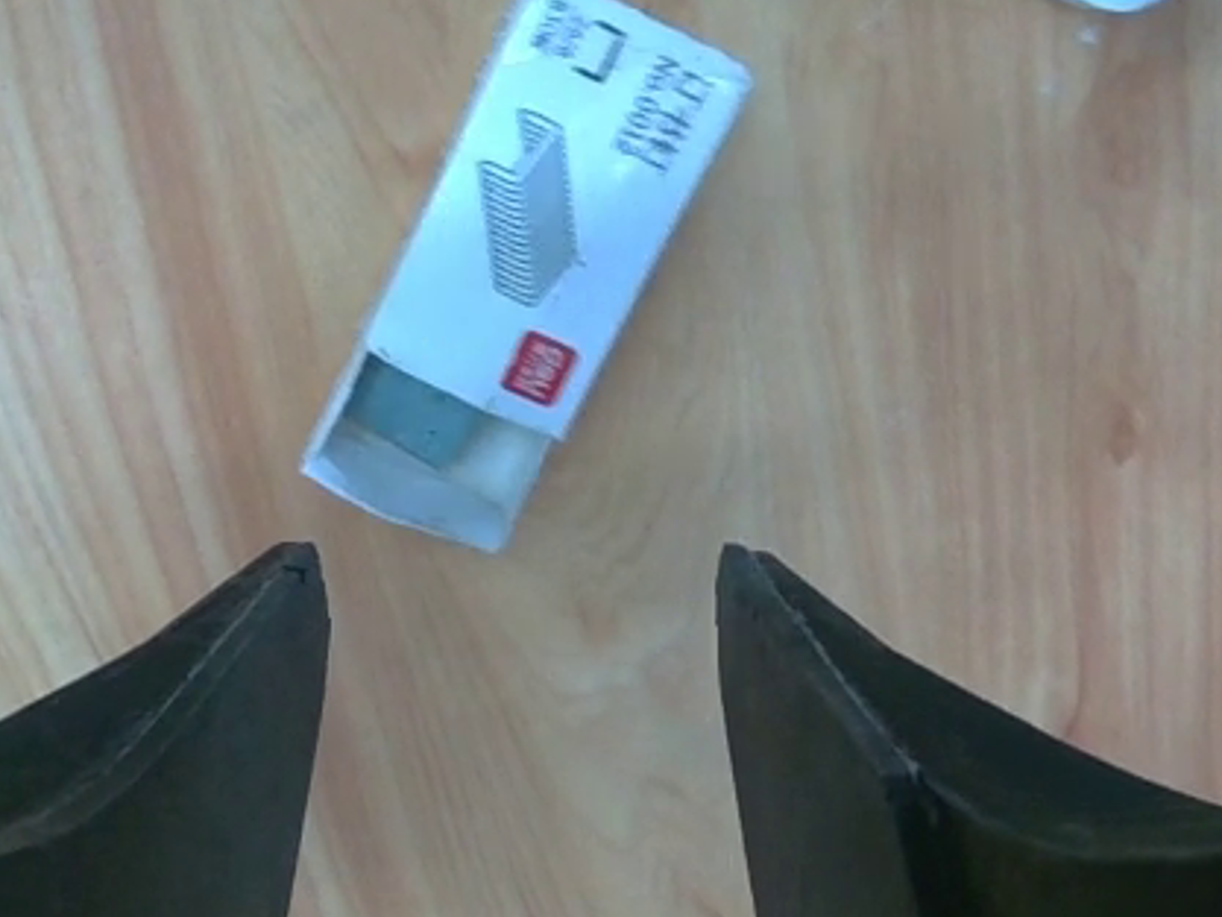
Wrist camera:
How wide must the gripper open to fit around the small white box at pixel (x=605, y=106) (millimeters)? Just the number.
Answer:
29
If I'm looking through this camera, how far away is the small white box at pixel (x=605, y=106) (millimeters)? Just the number.
Answer:
157
Length of the small white box at pixel (x=605, y=106) (longest side) (millimeters)? Just the number.
Answer:
73
